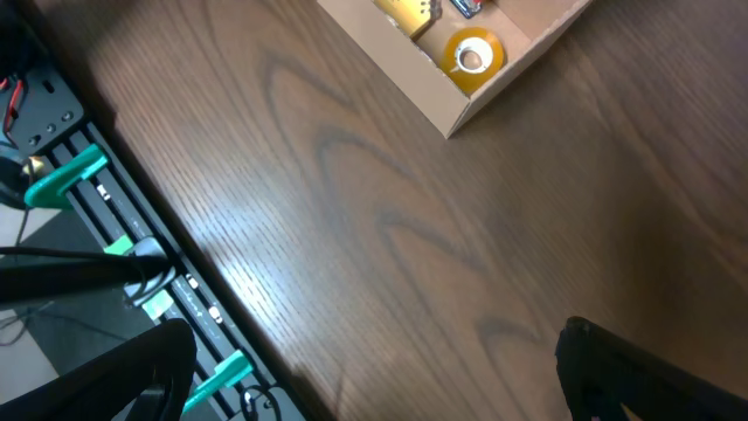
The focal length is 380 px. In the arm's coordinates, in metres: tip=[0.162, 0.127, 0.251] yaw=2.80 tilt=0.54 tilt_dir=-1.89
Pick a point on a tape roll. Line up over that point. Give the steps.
Tape roll: at (471, 64)
Where the gripper would land: (374, 277)
Gap right in the picture ≈ 0.091 m
Gap up in the picture ≈ 0.203 m
Picture right, in the arm's axes = (cos(yaw), sin(yaw)) = (cos(2.80), sin(2.80)) = (-0.942, 0.335)
Picture up, in the arm's axes = (-sin(yaw), cos(yaw)) = (-0.335, -0.942)
Move = gap right × picture right + gap up × picture up = 0.091 × (-0.942, 0.335) + 0.203 × (-0.335, -0.942) = (-0.154, -0.161) m
Target = tip + move = (0.162, 0.127) + (-0.154, -0.161) = (0.008, -0.034) m
Distance to move = √((-0.154)² + (-0.161)²) = 0.223 m
Lined up to begin with (within 0.02 m)? 0.223 ≥ 0.02, so no
